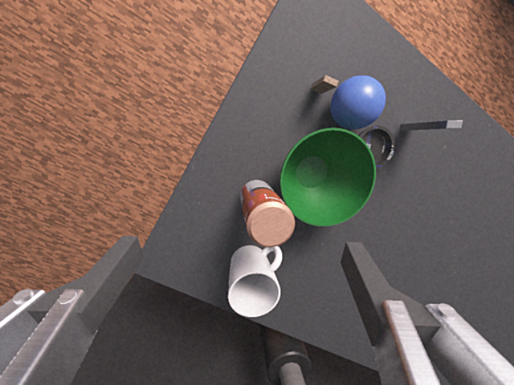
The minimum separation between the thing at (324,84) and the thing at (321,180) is 0.055 m.
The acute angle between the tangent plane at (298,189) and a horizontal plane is 47°.
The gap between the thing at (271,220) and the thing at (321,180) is 0.005 m.
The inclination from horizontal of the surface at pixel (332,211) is 65°.
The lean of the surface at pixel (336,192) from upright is 38°.
